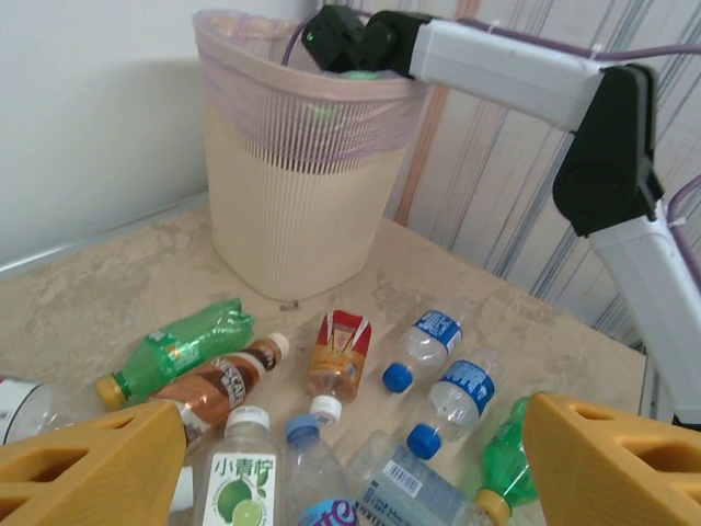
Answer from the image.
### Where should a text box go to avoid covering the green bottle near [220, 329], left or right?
right

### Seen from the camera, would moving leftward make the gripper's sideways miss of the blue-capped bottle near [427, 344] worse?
yes

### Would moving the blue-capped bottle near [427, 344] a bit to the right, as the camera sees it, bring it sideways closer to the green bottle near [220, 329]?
no

